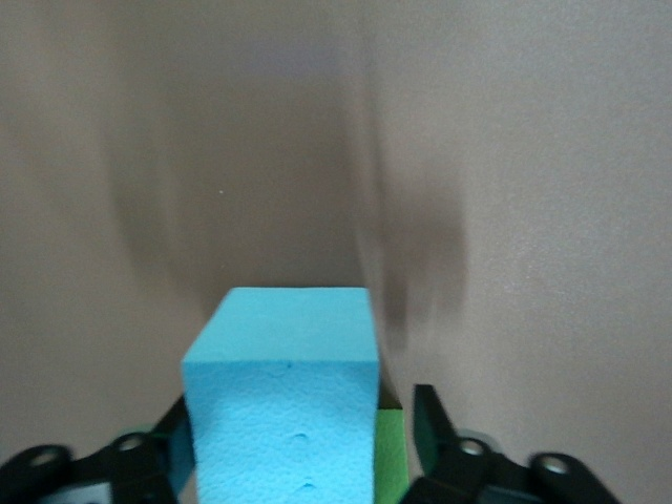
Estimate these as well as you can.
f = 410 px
From where the picture was taken, the blue cube at (281, 403) is about 123 mm away.
Between pixel (149, 215) and pixel (137, 416), the greater distance from the camera belongs to pixel (137, 416).
As the crow flies, pixel (218, 282) to the blue cube at (281, 403) is 84 mm.
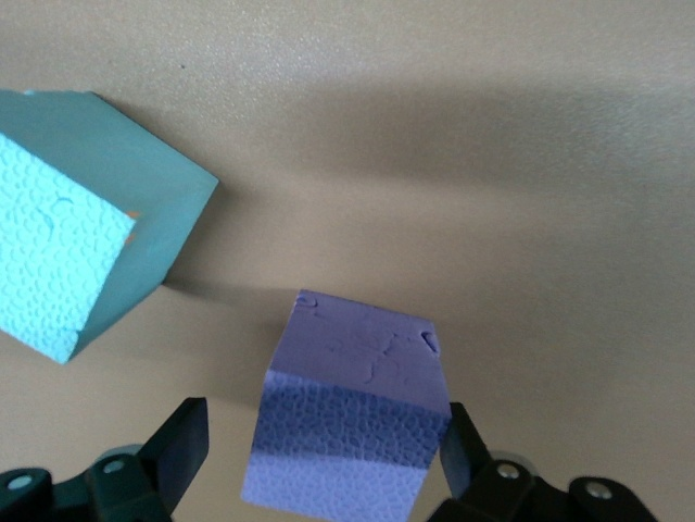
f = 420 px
From where the picture was taken, the light blue block at (75, 250) is about 116 mm away.
Between pixel (13, 257) and pixel (223, 82), the greater distance from the camera belongs to pixel (223, 82).
As the crow flies, pixel (514, 28) to pixel (22, 452) is 312 mm.
